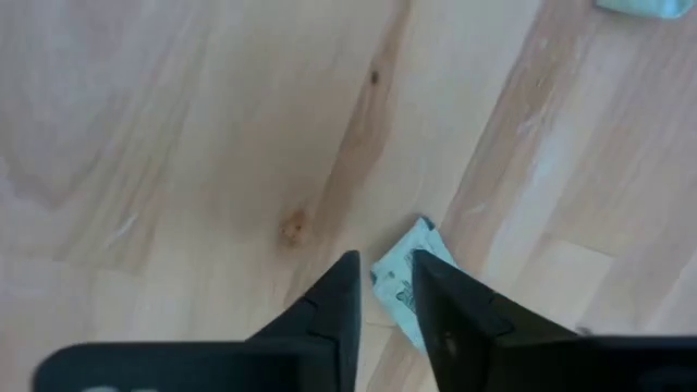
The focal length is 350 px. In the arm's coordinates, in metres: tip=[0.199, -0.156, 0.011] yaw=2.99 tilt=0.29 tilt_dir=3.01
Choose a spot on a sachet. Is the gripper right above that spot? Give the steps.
Sachet: at (402, 285)
Going straight down, the gripper lands at: (368, 241)
Error right in the image ≈ 0.012 m
Error up in the image ≈ -0.017 m
Image right, in the arm's axes = (cos(yaw), sin(yaw)) = (cos(2.99), sin(2.99)) = (-0.989, 0.151)
Image up, in the arm's axes = (-sin(yaw), cos(yaw)) = (-0.151, -0.989)
Move = error right × image right + error up × image up = 0.012 × (-0.989, 0.151) + (-0.017) × (-0.151, -0.989) = (-0.009, 0.019) m
Goal = tip + move = (0.199, -0.156) + (-0.009, 0.019) = (0.190, -0.137) m
Length of the move = √((-0.009)² + 0.019²) = 0.021 m
Lined up (within 0.02 m)? 0.021 ≥ 0.02, so no
